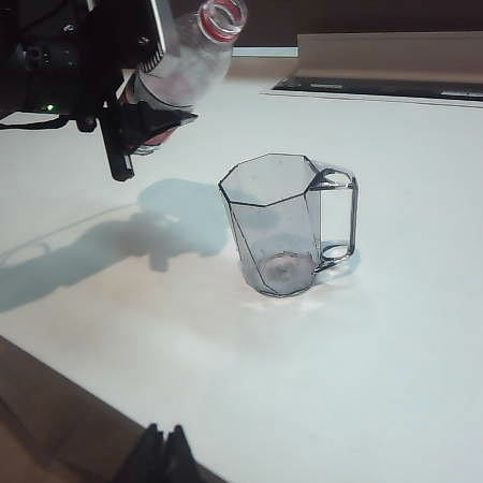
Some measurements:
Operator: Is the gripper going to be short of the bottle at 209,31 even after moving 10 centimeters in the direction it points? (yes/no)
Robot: yes
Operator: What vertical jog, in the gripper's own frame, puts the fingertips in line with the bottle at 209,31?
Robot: up by 3.4 centimeters
